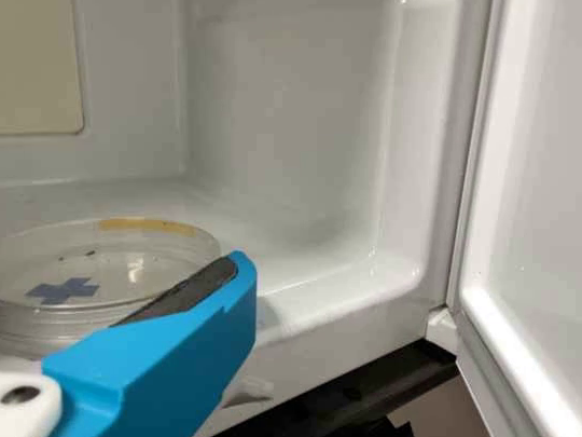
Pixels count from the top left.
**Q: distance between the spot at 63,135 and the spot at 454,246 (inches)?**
10.1 inches

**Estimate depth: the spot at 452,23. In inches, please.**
7.2 inches

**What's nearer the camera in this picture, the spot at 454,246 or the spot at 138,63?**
the spot at 454,246

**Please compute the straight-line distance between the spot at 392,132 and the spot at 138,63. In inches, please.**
7.7 inches

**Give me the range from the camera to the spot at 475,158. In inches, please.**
7.7 inches

